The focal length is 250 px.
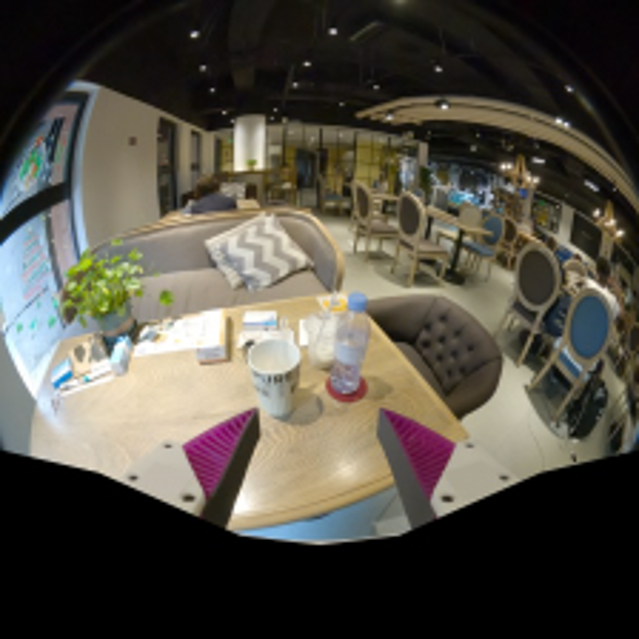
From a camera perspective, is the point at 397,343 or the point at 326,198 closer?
the point at 397,343

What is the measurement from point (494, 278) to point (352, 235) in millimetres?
2550

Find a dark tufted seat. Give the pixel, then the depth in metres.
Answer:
(443, 343), 0.923 metres

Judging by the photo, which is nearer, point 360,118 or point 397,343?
point 397,343

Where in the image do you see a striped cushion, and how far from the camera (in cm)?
(258, 252), 131.5 cm

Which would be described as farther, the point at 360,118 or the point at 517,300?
the point at 360,118

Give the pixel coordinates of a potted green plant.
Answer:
(104,289)

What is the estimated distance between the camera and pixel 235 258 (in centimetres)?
129.6

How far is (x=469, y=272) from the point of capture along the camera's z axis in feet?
10.78

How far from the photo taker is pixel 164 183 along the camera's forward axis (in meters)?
2.90

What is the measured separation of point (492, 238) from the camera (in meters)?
2.85

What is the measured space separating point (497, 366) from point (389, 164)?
6798mm

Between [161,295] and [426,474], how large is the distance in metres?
0.75

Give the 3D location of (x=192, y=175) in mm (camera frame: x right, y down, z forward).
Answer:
(-2856, -3171, 4303)

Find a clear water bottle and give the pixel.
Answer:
[346,346]

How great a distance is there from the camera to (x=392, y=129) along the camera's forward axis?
466.9cm

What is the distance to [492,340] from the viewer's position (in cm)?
73.0

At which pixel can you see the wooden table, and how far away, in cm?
(172, 415), 41.6 cm

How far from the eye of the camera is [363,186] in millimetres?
2659

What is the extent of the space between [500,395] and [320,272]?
1.51 metres

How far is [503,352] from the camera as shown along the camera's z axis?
1.75 metres

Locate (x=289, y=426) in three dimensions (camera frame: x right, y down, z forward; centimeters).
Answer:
(-5.9, 20.3, 43.5)

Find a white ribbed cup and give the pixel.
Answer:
(275, 372)
